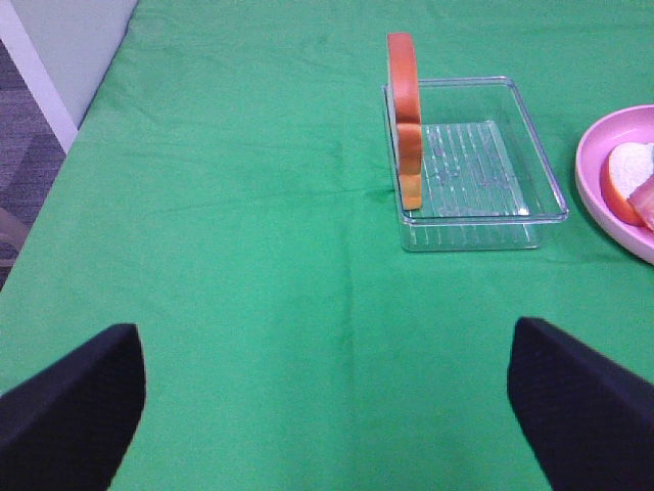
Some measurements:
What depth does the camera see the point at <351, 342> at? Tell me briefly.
Approximately 39.1 centimeters.
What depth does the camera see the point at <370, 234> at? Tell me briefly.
Approximately 45.8 centimeters.
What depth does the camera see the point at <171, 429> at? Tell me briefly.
Approximately 35.5 centimeters.
